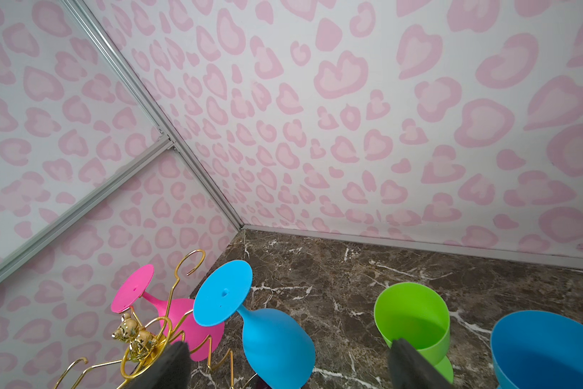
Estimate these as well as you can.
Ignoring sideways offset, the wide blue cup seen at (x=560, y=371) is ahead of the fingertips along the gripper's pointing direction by 9.0 cm.
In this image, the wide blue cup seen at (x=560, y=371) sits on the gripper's right.
